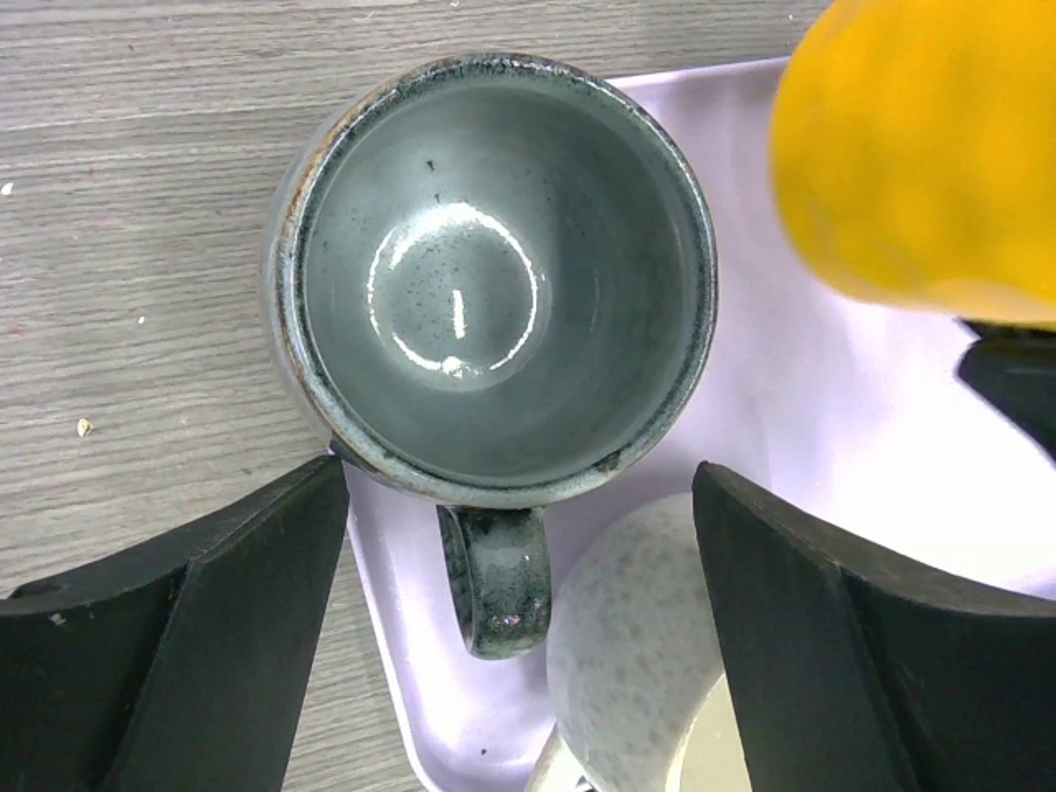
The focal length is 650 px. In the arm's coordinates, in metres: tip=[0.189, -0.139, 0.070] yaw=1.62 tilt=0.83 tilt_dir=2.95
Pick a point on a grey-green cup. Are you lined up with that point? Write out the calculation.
Grey-green cup: pixel (489, 273)
Going straight down, the gripper lands at: (518, 472)
Gap right in the picture ≈ -0.004 m
Gap up in the picture ≈ 0.047 m
Picture right, in the arm's axes = (cos(yaw), sin(yaw)) = (cos(1.62), sin(1.62)) = (-0.049, 0.999)
Picture up, in the arm's axes = (-sin(yaw), cos(yaw)) = (-0.999, -0.049)
Move = gap right × picture right + gap up × picture up = -0.004 × (-0.049, 0.999) + 0.047 × (-0.999, -0.049) = (-0.047, -0.006) m
New position = tip + move = (0.189, -0.139) + (-0.047, -0.006) = (0.142, -0.145) m
Length of the move = √((-0.047)² + (-0.006)²) = 0.047 m
Lined up (within 0.02 m)? 0.047 ≥ 0.02, so no
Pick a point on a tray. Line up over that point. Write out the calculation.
Tray: pixel (830, 400)
Going straight down, the gripper lands at: (518, 472)
Gap right in the picture ≈ 0.129 m
Gap up in the picture ≈ 0.011 m
Picture right, in the arm's axes = (cos(yaw), sin(yaw)) = (cos(1.62), sin(1.62)) = (-0.049, 0.999)
Picture up, in the arm's axes = (-sin(yaw), cos(yaw)) = (-0.999, -0.049)
Move = gap right × picture right + gap up × picture up = 0.129 × (-0.049, 0.999) + 0.011 × (-0.999, -0.049) = (-0.017, 0.128) m
New position = tip + move = (0.189, -0.139) + (-0.017, 0.128) = (0.172, -0.011) m
Length of the move = √((-0.017)² + 0.128²) = 0.129 m
Lined up to begin with (within 0.02 m)? 0.129 ≥ 0.02, so no
